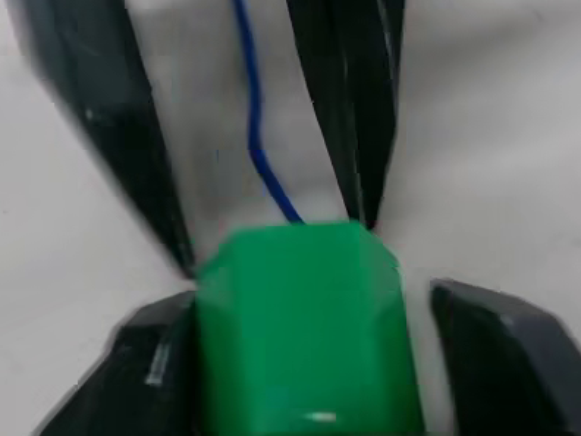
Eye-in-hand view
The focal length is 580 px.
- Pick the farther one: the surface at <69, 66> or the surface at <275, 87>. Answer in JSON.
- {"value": "surface at <275, 87>"}
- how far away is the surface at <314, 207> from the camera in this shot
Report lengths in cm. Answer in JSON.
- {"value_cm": 11.3}
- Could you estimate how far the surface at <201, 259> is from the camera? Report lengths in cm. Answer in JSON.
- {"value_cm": 10.8}
